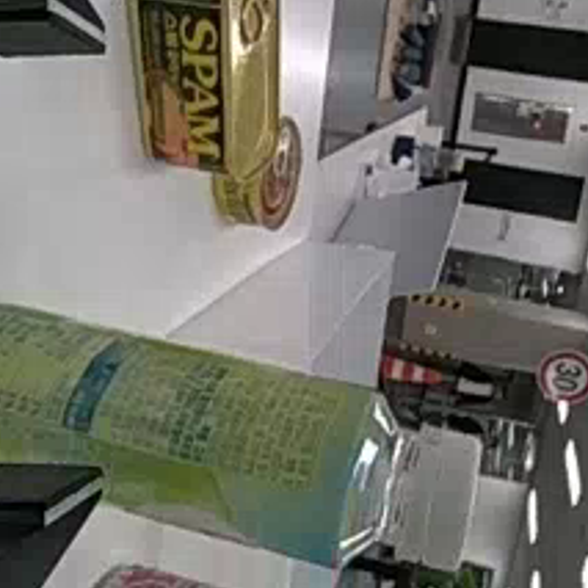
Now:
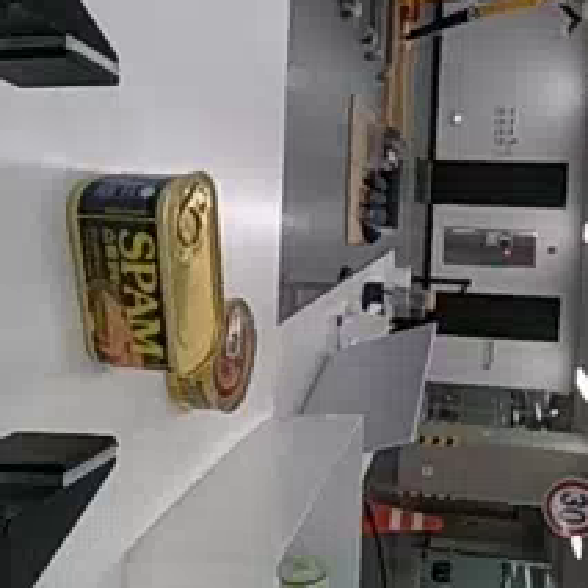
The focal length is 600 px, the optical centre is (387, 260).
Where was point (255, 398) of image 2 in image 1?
[294, 222]
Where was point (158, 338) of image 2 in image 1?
[216, 136]
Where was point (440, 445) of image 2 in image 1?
[446, 307]
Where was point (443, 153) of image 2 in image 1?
[485, 10]
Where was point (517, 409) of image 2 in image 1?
[525, 283]
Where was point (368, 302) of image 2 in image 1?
[398, 155]
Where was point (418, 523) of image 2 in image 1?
[417, 375]
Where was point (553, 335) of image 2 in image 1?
[572, 215]
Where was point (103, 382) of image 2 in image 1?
[156, 181]
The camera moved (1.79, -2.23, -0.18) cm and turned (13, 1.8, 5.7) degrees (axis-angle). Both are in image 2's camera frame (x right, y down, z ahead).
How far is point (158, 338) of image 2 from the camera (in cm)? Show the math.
Match in image 1: (216, 136)
Lens distortion: small
Without the rotation = (216, 136) rotated by (-13, -1.8, -5.7) degrees = (194, 291)
Disparity in y = 291 - 338 = -47 px
Pixels from centre = 291 - 260 = 31 px
Depth = (focal length · move down - pixels from centre · move ahead) / disparity = (600 · (-2.23) - 31 · (-0.18)) / (-47) = (-1338 - (-5.58)) / (-47) = -1332.42 / (-47) = 28.3 cm
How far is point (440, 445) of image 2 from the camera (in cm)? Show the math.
Match in image 1: (446, 307)
Lens distortion: small
Without the rotation = (446, 307) rotated by (-13, -1.8, -5.7) degrees = (441, 443)
Disparity in y = 443 - 445 = -2 px, too small to triangulate
Depth by eye ≈ 755.2 cm
